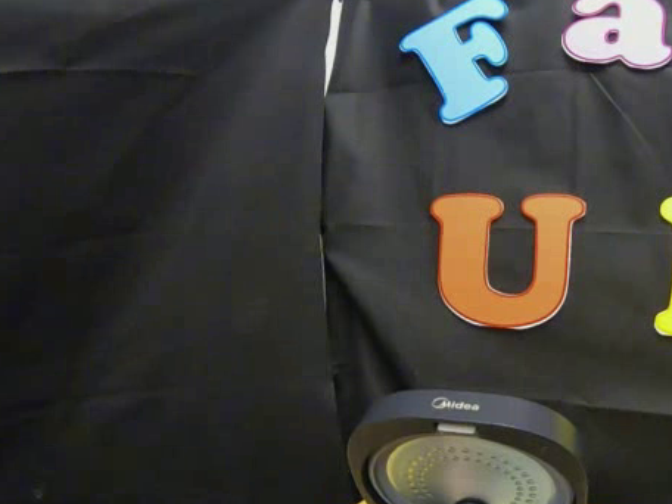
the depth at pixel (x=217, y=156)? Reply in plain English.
96.6 cm from the camera.

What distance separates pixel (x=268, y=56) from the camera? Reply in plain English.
The depth is 103.0 cm.

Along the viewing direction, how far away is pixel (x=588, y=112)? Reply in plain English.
Around 77.4 cm.

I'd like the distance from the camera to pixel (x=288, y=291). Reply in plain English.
Its depth is about 104.1 cm.

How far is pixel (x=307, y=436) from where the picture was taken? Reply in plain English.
Roughly 102.1 cm from the viewpoint.

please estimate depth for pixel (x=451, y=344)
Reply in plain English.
The depth is 92.2 cm.

